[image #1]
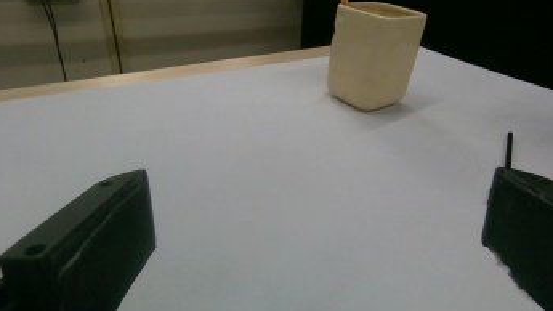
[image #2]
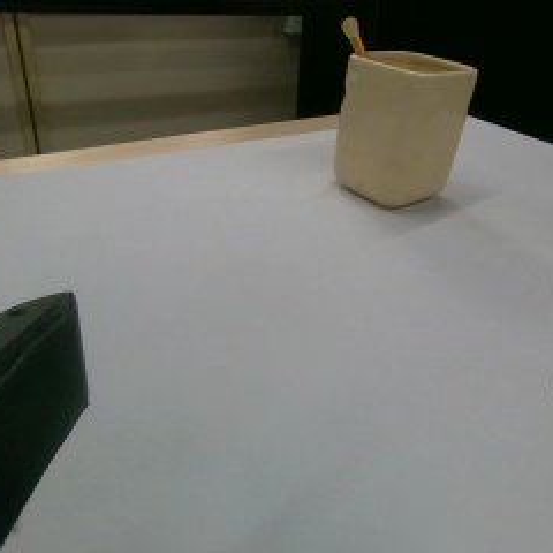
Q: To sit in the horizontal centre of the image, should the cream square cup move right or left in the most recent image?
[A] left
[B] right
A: [A] left
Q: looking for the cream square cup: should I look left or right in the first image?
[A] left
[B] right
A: [B] right
